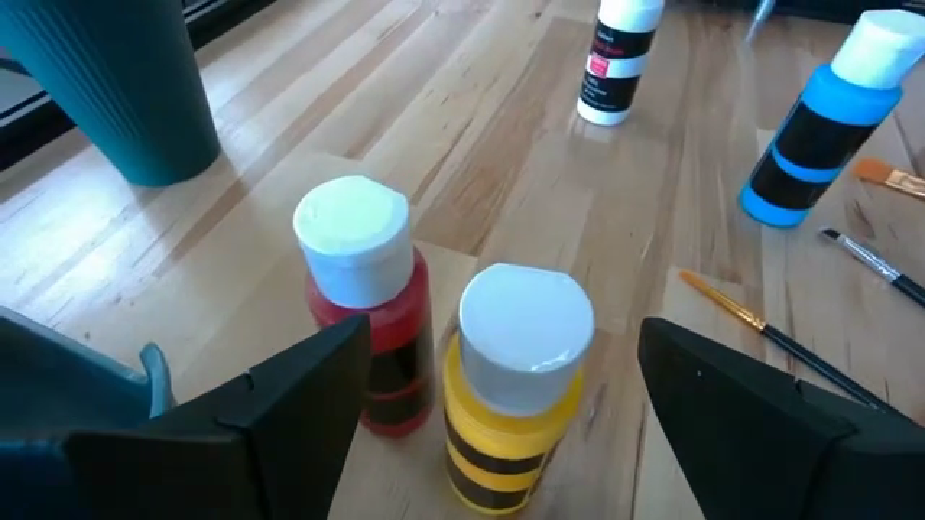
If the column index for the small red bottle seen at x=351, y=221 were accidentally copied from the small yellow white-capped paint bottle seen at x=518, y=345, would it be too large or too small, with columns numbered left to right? too large
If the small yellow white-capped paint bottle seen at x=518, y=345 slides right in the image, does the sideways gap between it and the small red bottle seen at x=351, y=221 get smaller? no
